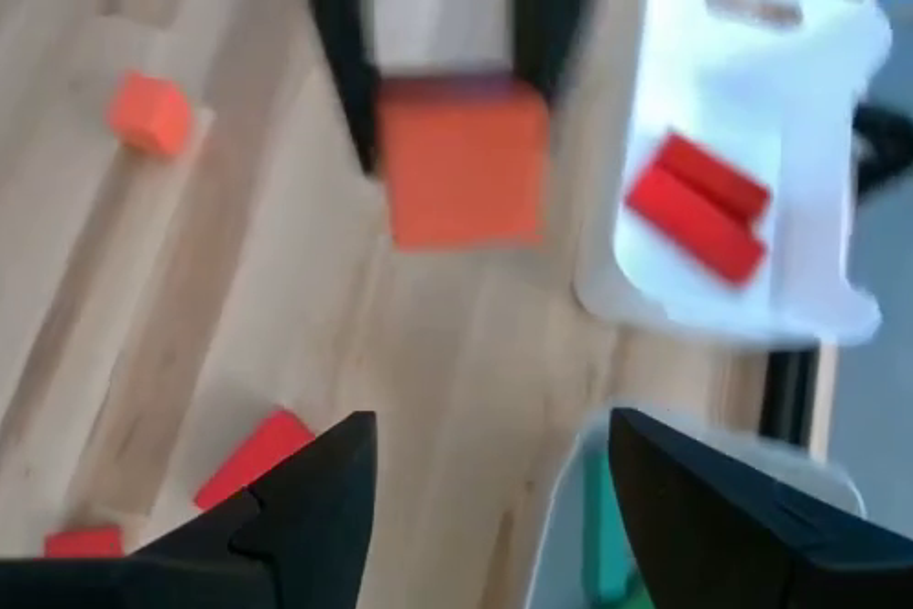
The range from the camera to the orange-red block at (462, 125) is 5 in.
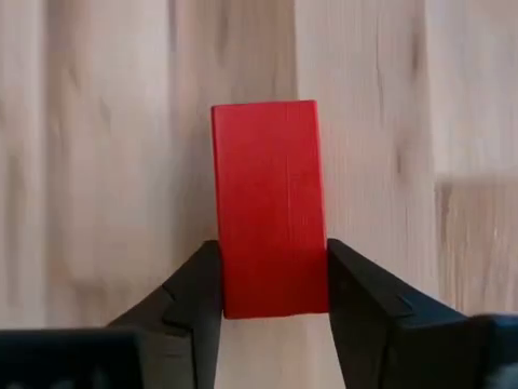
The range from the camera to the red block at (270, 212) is 4 in.
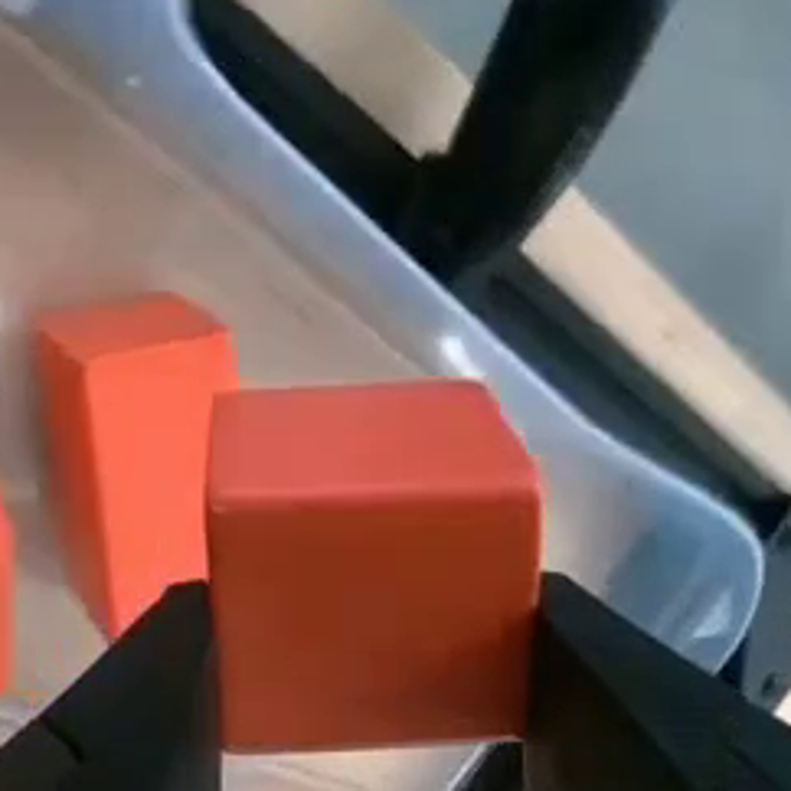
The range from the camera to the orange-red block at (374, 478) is 4 in.
